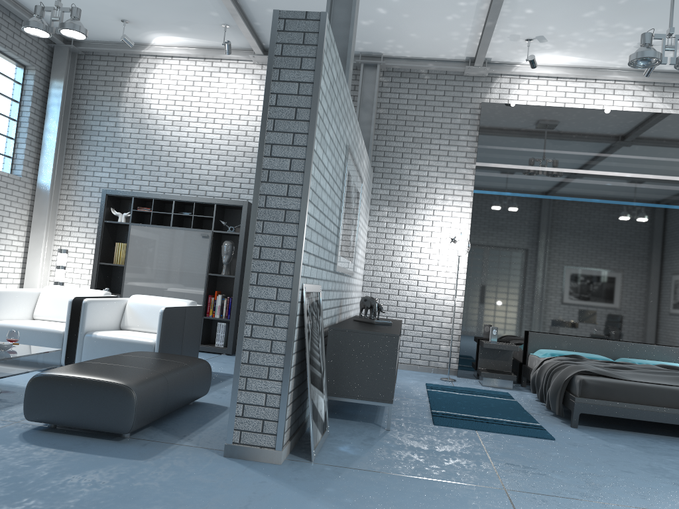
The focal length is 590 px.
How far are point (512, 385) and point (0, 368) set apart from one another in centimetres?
519

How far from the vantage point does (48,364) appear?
4288 millimetres

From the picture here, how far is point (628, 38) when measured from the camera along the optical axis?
6.46m

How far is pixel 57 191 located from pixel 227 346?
11.0 feet

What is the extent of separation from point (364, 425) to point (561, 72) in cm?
532

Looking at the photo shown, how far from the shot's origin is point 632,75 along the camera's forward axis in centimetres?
725

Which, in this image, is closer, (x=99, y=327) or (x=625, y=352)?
(x=99, y=327)

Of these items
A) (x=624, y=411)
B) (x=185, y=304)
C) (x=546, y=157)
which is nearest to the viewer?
(x=624, y=411)

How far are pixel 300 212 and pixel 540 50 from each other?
504cm

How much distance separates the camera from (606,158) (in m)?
7.28

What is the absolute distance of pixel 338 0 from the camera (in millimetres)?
4830

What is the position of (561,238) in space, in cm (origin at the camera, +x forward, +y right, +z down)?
(727, 274, -20)

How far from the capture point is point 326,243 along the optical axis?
4.12m

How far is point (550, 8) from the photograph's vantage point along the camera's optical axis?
5.98 meters

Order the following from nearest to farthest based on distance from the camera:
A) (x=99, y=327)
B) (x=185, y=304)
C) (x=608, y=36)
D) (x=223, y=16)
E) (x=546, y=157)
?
(x=99, y=327) < (x=185, y=304) < (x=608, y=36) < (x=223, y=16) < (x=546, y=157)

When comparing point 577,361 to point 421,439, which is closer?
point 421,439

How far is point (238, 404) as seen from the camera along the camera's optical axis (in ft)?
10.5

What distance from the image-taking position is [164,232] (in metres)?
7.41

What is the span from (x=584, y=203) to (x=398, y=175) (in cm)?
234

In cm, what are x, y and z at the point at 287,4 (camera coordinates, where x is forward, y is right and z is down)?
(647, -57, -274)

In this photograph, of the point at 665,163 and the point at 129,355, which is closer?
the point at 129,355

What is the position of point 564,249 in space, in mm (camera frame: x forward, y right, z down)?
(7263, 2780, -61)

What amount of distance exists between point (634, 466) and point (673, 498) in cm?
60
